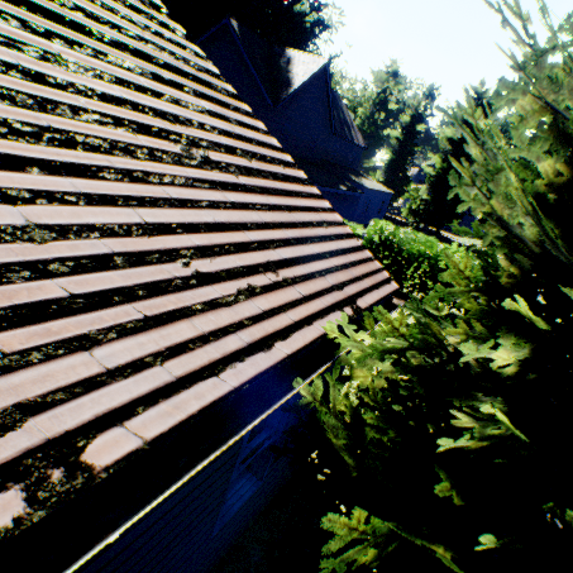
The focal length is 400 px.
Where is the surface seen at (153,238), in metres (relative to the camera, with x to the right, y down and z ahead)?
(-0.82, -0.29, 2.56)

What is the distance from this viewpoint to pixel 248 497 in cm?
475

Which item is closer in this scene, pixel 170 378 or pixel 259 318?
pixel 170 378

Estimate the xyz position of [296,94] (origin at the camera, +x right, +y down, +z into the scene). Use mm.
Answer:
(805, -14069, 31189)

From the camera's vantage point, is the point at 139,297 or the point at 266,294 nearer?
the point at 139,297

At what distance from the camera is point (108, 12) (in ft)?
11.1

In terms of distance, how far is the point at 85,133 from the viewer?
8.34 ft

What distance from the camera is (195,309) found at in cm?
255

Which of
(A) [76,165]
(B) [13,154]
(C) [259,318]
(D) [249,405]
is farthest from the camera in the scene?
(C) [259,318]

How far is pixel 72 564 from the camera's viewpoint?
1467 millimetres

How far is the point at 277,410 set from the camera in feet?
15.4

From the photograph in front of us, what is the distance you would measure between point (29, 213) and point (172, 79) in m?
2.22

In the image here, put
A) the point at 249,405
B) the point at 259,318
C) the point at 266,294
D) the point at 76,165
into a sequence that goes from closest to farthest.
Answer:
the point at 76,165 → the point at 249,405 → the point at 259,318 → the point at 266,294

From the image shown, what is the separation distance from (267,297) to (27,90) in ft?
6.36

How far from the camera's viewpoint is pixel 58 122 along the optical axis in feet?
7.94

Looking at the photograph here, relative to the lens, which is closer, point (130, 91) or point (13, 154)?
point (13, 154)

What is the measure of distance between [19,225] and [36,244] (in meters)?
0.11

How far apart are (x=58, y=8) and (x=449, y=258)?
324 cm

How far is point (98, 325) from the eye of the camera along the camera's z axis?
78.0 inches

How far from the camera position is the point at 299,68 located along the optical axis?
31.6m

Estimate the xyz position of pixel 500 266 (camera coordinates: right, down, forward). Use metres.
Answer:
(1.82, -0.16, 3.41)

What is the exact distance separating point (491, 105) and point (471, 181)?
45.7 meters

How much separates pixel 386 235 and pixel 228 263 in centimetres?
1727
